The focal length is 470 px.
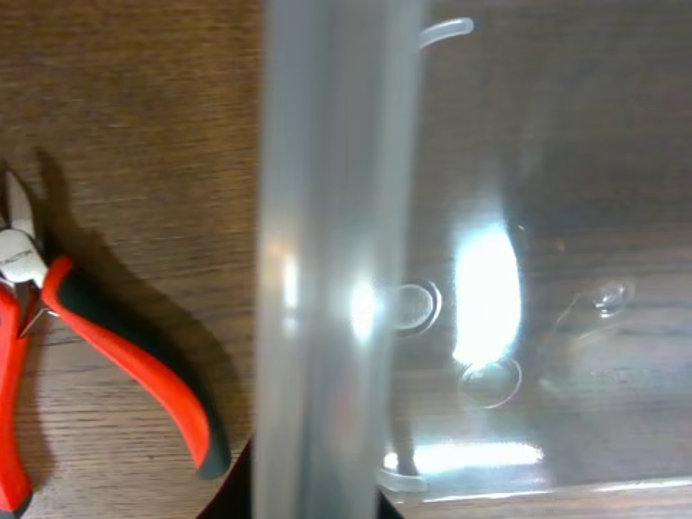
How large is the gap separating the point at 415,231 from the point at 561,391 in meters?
0.077

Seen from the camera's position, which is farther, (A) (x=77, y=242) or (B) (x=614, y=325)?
(B) (x=614, y=325)

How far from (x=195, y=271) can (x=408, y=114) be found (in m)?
0.078

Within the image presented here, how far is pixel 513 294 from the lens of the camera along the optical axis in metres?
0.153

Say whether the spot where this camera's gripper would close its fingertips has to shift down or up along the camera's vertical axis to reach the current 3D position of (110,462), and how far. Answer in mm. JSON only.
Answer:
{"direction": "down", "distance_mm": 35}

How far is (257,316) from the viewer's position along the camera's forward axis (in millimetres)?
145

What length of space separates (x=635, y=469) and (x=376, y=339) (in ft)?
0.359

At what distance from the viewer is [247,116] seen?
13.1cm

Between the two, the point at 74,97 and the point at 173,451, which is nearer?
the point at 74,97

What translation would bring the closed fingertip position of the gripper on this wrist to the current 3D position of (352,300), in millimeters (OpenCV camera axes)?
(11, -21, 52)

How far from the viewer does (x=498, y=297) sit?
153mm

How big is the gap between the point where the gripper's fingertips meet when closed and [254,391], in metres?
0.062

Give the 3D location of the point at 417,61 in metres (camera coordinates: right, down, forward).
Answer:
(0.019, -0.055, 0.132)

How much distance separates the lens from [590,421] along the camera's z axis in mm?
169

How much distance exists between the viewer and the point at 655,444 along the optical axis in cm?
17.5

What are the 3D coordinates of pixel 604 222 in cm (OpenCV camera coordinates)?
(7.9, -1.1, 15.1)

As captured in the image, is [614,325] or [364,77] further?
[614,325]

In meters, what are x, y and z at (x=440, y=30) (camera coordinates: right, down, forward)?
(0.026, -0.063, 0.130)

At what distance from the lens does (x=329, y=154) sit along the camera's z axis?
136 mm

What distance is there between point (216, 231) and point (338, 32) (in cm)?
6.6

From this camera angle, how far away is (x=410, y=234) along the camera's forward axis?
144mm

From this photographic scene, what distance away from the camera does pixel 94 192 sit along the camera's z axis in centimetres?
13.1

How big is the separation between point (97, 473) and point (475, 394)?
131 mm

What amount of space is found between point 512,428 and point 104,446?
5.49 inches

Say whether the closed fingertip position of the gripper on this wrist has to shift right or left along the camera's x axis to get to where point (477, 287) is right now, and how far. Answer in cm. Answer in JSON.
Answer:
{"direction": "right", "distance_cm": 5.0}
